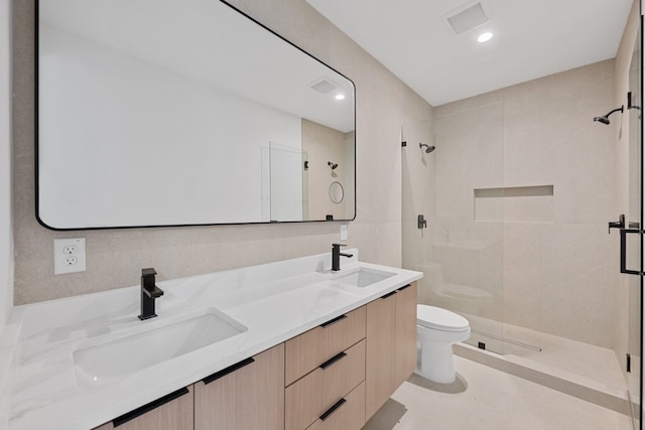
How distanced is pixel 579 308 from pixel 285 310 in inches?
112

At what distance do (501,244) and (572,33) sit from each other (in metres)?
1.65

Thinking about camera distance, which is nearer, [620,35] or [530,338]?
[620,35]

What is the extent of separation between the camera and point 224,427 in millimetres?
763

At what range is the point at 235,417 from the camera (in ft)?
2.58

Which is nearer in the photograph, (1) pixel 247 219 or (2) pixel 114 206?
(2) pixel 114 206

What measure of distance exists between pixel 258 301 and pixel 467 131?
246 cm

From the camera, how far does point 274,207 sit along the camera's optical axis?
1546mm

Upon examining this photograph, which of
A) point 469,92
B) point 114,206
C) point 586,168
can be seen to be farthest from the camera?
point 469,92

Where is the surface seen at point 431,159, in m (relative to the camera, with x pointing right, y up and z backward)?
(1.15, 0.58, -2.92)

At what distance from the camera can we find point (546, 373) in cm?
201

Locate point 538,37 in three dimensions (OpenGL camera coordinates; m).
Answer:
(1.60, 1.31, -2.05)

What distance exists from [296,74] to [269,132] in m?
0.43

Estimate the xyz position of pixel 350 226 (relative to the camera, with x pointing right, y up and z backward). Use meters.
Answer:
(0.21, -0.08, -2.07)

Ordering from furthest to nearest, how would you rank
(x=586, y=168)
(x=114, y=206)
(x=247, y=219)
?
(x=586, y=168) > (x=247, y=219) > (x=114, y=206)

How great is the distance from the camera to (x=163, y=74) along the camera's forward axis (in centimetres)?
114

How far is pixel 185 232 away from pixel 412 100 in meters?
2.64

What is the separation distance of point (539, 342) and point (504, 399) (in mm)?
980

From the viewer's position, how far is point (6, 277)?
729 mm

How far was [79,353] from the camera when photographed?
78 cm

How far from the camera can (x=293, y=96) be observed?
5.43ft

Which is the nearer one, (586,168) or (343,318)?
(343,318)

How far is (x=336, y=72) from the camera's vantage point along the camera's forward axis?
1.90m
